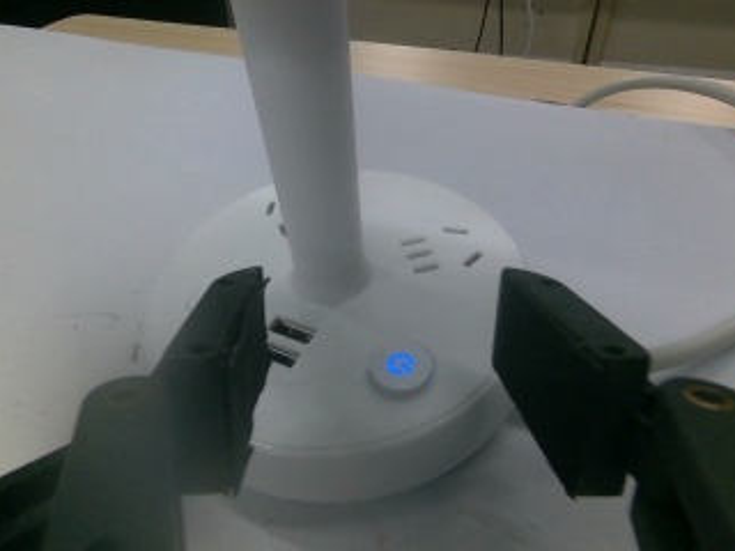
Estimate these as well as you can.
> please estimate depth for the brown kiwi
I'd need a view that shows the brown kiwi, and this one doesn't.
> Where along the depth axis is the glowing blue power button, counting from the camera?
The camera is 121 millimetres from the glowing blue power button.
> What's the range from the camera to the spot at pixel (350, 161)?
About 116 millimetres from the camera.
